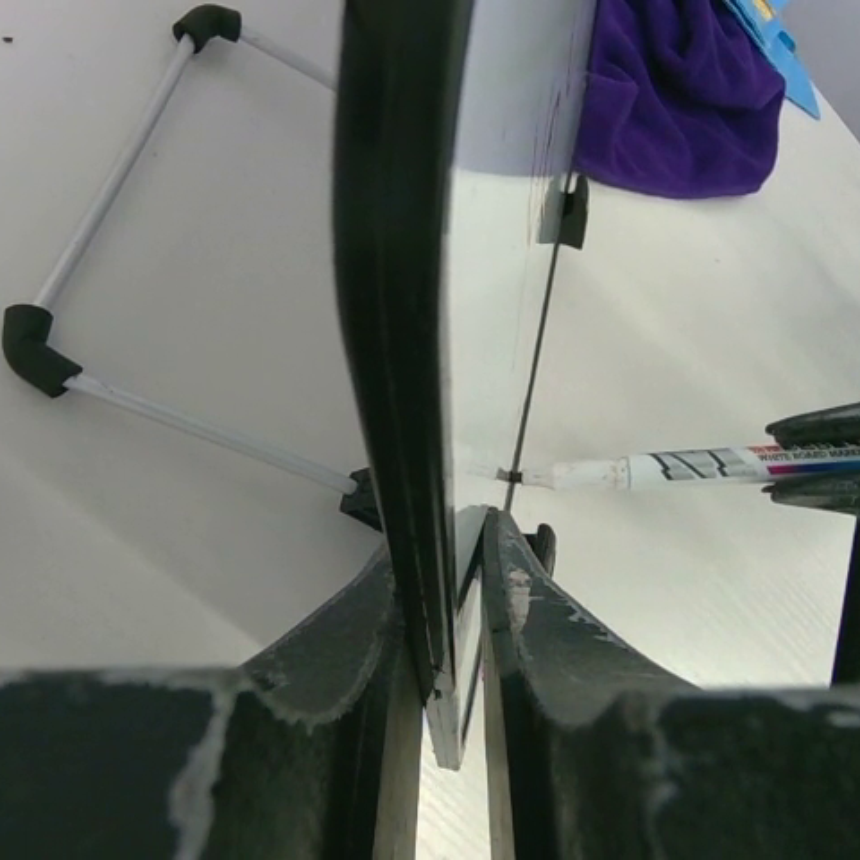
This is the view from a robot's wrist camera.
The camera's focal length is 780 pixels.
To approach the marker at (758, 464) from its side facing toward the gripper, should you come in from the right or left, in the camera's view?

Left

Seen through the front of a slide of this image, which side holds the marker at (758, 464), right or left?

Right

Measured horizontally, which side edge of the photo is a longer distance from the purple cloth at (685, 85): left or right?

Left

